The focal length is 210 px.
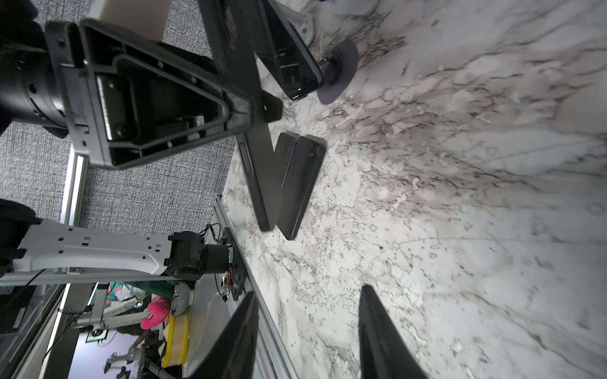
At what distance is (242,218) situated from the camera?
0.530 m

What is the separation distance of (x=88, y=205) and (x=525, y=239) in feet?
2.972

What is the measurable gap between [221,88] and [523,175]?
0.186 m

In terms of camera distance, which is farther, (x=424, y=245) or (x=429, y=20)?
(x=429, y=20)

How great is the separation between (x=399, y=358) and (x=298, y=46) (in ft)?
0.876

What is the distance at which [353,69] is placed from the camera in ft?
0.917

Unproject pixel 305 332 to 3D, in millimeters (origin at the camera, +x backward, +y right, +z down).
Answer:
(-269, 14, 178)

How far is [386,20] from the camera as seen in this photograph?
0.809 ft

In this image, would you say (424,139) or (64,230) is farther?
(64,230)

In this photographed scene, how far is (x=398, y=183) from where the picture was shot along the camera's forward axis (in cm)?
20.0

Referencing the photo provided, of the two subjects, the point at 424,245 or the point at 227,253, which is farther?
the point at 227,253

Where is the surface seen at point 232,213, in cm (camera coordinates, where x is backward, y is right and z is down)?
(-59.8, -17.4, 8.3)

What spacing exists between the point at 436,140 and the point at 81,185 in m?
0.829

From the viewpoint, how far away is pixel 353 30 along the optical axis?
29.6 cm

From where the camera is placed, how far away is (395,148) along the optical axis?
209mm

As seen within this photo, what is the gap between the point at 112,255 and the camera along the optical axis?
367mm

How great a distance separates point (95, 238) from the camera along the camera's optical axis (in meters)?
0.361

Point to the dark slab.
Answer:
(261,170)
